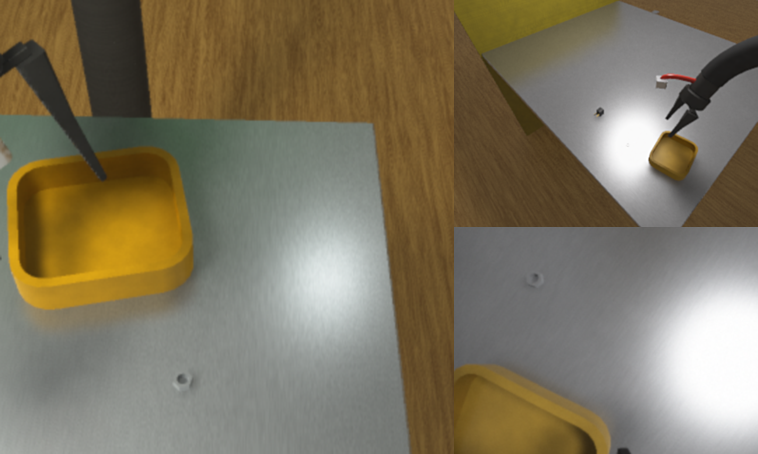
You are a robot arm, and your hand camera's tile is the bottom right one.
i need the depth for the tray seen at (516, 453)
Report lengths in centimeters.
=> 21.5 centimeters
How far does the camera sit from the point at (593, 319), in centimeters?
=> 22.4 centimeters
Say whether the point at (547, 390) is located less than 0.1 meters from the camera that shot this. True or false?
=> false
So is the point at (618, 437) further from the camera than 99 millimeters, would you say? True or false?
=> true
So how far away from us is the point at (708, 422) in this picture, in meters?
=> 0.210 meters
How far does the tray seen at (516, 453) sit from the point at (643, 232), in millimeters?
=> 221 millimeters
